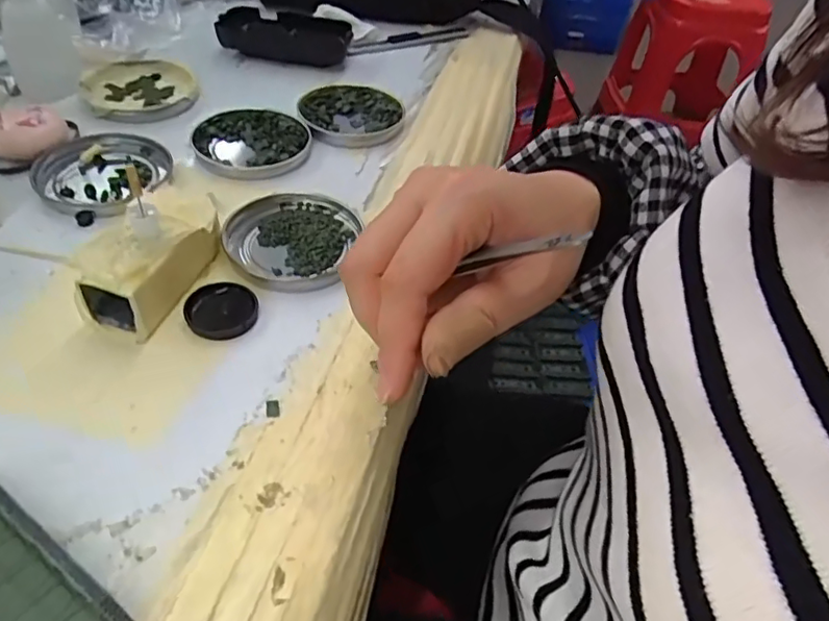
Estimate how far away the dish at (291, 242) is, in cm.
36.2
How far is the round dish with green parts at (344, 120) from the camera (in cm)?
46.8
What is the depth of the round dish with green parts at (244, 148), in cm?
42.7
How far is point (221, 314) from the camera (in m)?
0.317
